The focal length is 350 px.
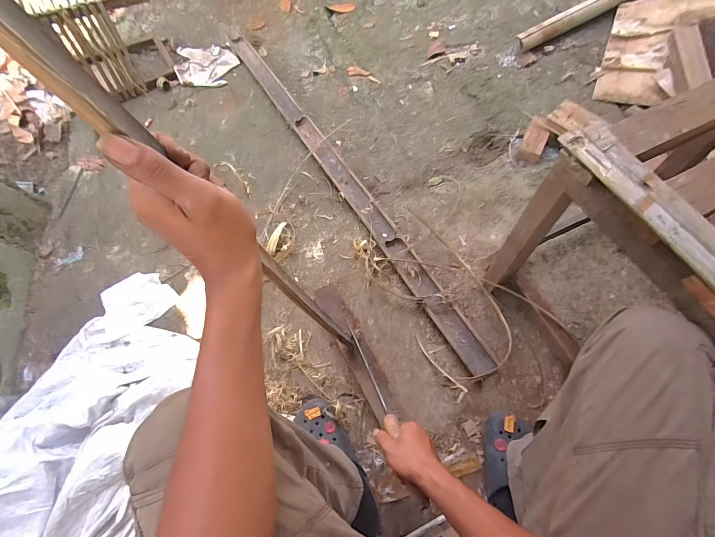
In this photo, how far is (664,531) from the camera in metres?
0.319

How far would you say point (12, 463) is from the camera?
57.7 centimetres

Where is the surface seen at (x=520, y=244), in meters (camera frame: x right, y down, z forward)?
(0.305, -0.045, 0.649)

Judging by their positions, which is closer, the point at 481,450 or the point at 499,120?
the point at 481,450

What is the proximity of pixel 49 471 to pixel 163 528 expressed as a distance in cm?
58.8

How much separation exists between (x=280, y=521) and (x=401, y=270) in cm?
61.4

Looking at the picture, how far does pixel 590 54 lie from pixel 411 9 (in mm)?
690

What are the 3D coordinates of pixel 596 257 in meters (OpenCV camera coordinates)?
(0.592, -0.028, 0.861)

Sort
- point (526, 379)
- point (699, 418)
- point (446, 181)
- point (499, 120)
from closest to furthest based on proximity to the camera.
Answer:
point (699, 418)
point (526, 379)
point (446, 181)
point (499, 120)

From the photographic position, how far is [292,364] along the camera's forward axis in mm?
782

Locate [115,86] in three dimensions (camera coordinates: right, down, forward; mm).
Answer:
(-824, -617, 1183)

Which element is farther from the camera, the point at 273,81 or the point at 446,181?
the point at 273,81

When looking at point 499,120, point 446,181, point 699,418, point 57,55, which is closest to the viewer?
point 57,55

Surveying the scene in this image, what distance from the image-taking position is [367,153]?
106.6 cm

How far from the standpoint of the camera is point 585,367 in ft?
1.389

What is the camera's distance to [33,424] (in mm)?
645

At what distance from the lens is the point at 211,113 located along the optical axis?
3.913 ft

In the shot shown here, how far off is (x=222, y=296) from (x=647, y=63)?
1504 millimetres

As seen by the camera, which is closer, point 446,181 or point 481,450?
point 481,450

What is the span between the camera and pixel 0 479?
1.856ft

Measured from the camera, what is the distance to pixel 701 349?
14.26 inches

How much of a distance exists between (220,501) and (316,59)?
4.646 feet

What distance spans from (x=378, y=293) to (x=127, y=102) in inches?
45.37
